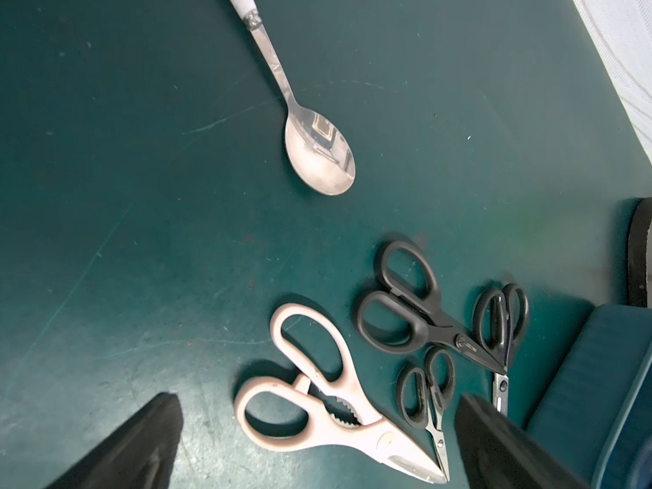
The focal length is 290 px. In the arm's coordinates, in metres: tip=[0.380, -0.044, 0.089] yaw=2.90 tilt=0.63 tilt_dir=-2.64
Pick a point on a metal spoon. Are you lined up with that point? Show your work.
Metal spoon: pixel (319, 151)
Spot straight below the gripper: (253, 335)
Offset right in the picture ≈ 0.033 m
Offset up in the picture ≈ 0.096 m
Picture right, in the arm's axes = (cos(yaw), sin(yaw)) = (cos(2.90), sin(2.90)) = (-0.971, 0.239)
Picture up, in the arm's axes = (-sin(yaw), cos(yaw)) = (-0.239, -0.971)
Move = offset right · picture right + offset up · picture up = 0.033 · (-0.971, 0.239) + 0.096 · (-0.239, -0.971) = (-0.055, -0.085) m
Target = tip + move = (0.380, -0.044) + (-0.055, -0.085) = (0.325, -0.129) m
Length of the move = √((-0.055)² + (-0.085)²) = 0.101 m
Lined up (within 0.02 m)? 0.101 ≥ 0.02, so no
